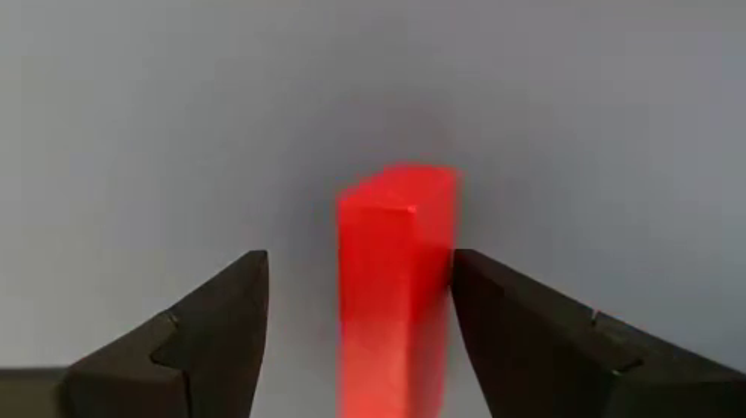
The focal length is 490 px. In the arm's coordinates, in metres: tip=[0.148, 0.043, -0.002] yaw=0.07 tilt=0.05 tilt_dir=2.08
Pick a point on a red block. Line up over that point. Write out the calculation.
Red block: at (394, 307)
Going straight down, the gripper lands at: (361, 266)
Gap right in the picture ≈ 0.005 m
Gap up in the picture ≈ 0.001 m
Picture right, in the arm's axes = (cos(yaw), sin(yaw)) = (cos(0.07), sin(0.07)) = (0.998, 0.070)
Picture up, in the arm's axes = (-sin(yaw), cos(yaw)) = (-0.070, 0.998)
Move = gap right · picture right + gap up · picture up = 0.005 · (0.998, 0.070) + 0.001 · (-0.070, 0.998) = (0.005, 0.001) m
Goal = tip + move = (0.148, 0.043) + (0.005, 0.001) = (0.153, 0.044) m
Length of the move = √(0.005² + 0.001²) = 0.005 m
Lined up before moving (within 0.02 m)? 0.005 < 0.02, so yes
